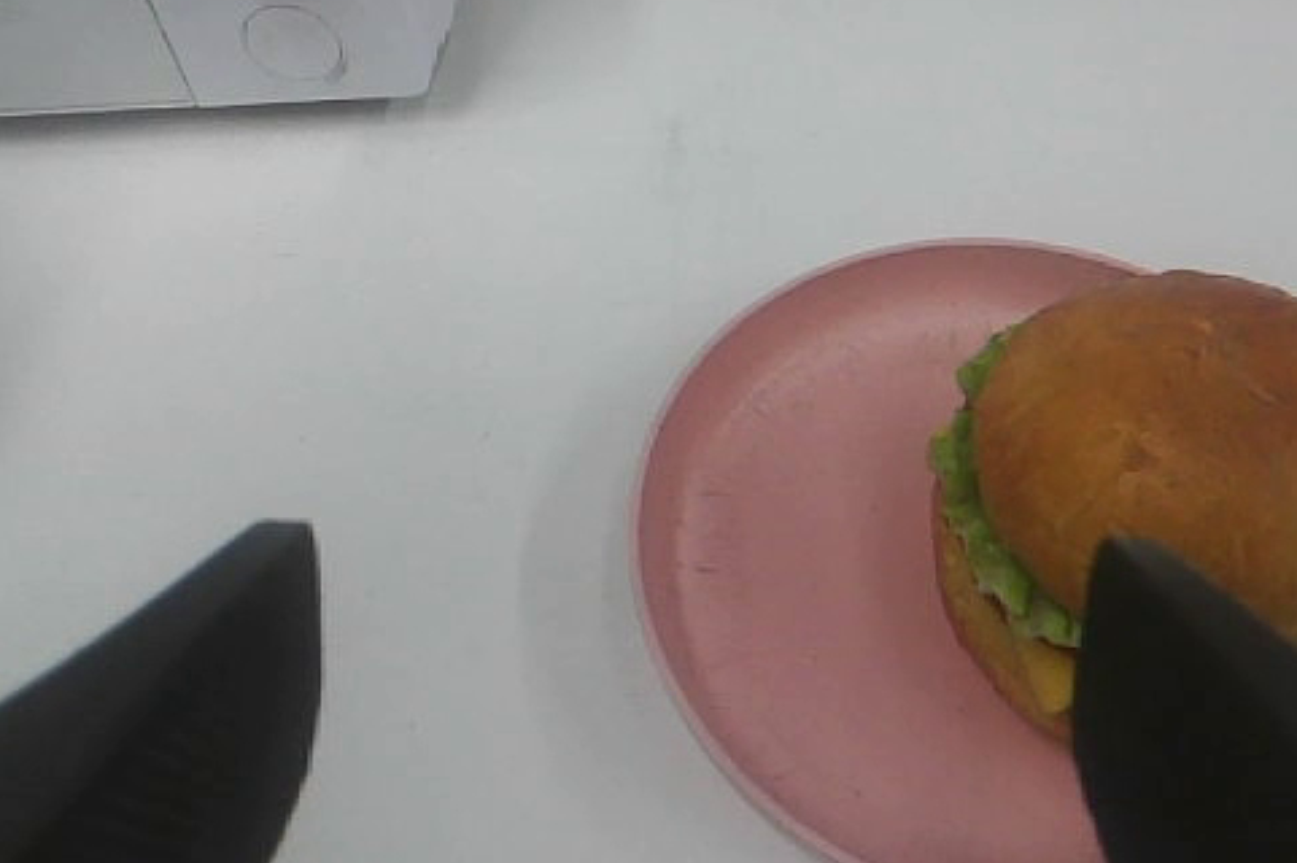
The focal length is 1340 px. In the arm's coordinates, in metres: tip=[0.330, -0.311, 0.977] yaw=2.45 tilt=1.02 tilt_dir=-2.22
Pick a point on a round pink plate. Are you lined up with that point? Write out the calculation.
Round pink plate: pixel (845, 540)
Where the gripper would land if lowered vertically: below the picture
Offset right in the picture ~ 0.028 m
Offset up in the picture ~ 0.118 m
Picture right, in the arm's axes = (cos(yaw), sin(yaw)) = (cos(2.45), sin(2.45)) = (-0.770, 0.638)
Picture up, in the arm's axes = (-sin(yaw), cos(yaw)) = (-0.638, -0.770)
Move = offset right * picture right + offset up * picture up = 0.028 * (-0.770, 0.638) + 0.118 * (-0.638, -0.770) = (-0.097, -0.073) m
Target = tip + move = (0.330, -0.311) + (-0.097, -0.073) = (0.233, -0.384) m
Distance to move = sqrt((-0.097)**2 + (-0.073)**2) = 0.121 m
Lined up (within 0.02 m)? 0.121 >= 0.02, so no
